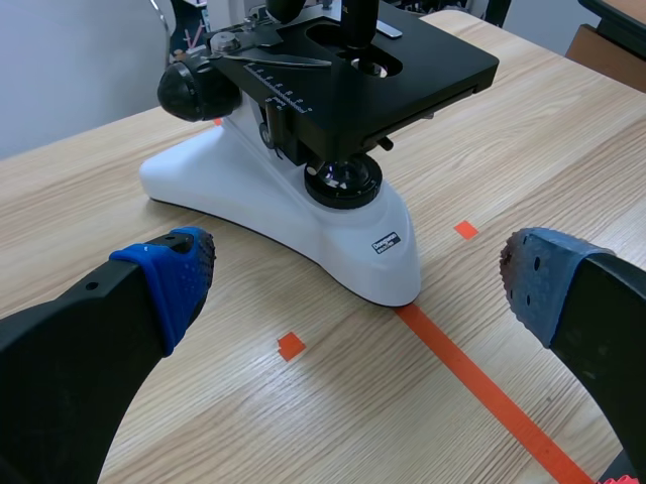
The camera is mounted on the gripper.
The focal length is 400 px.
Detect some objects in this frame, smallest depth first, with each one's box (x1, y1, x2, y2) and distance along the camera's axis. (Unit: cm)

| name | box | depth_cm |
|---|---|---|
| white and black microscope | [140, 0, 499, 307] | 22.3 |
| orange tape strip | [396, 305, 594, 484] | 29.3 |
| orange tape square | [278, 332, 306, 362] | 32.7 |
| orange tape square | [454, 221, 478, 240] | 41.1 |

